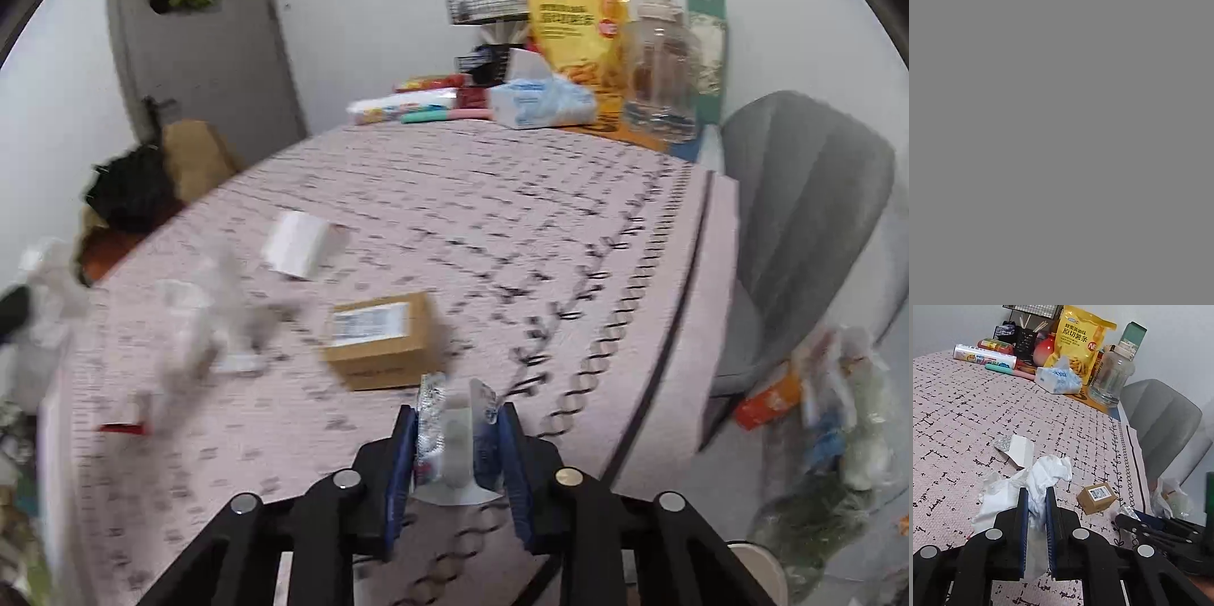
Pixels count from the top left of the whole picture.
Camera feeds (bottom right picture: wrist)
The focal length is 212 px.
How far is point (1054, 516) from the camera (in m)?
0.091
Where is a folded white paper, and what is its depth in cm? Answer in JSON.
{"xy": [1018, 448], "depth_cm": 30.5}
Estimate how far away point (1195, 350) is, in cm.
79.0
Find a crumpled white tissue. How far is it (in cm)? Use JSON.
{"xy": [1045, 478], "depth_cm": 12.8}
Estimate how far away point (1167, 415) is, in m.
0.813
